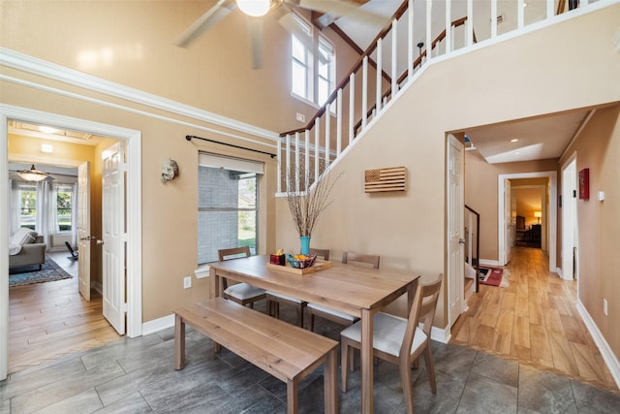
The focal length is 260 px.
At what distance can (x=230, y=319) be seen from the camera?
6.63ft

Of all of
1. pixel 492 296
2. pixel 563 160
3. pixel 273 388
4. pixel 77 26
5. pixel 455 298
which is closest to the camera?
pixel 273 388

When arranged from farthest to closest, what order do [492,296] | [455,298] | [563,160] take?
[563,160] > [492,296] > [455,298]

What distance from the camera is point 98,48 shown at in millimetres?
2455

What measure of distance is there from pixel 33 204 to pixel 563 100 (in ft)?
38.8

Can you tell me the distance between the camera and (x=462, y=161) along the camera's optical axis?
10.5 ft

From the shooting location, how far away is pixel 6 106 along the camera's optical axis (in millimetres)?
2012

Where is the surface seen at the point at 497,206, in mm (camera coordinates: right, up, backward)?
(4421, 23, -6191)

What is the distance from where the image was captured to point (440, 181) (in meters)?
2.62

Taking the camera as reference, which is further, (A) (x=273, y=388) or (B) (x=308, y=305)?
(B) (x=308, y=305)

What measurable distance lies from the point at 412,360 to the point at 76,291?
5.15 meters

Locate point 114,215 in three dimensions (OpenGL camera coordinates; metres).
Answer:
(-2.16, -0.10, -2.90)

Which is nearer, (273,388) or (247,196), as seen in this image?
(273,388)

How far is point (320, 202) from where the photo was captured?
3.55 meters

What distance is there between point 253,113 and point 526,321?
4415mm

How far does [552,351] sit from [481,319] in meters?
0.74

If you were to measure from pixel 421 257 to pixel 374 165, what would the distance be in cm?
115

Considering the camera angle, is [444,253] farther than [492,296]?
No

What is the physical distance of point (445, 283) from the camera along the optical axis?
8.77 ft

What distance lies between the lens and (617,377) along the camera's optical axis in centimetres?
199

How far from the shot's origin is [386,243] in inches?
118

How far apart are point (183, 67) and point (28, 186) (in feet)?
27.3

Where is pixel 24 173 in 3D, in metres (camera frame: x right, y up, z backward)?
(-6.00, 0.71, -5.52)
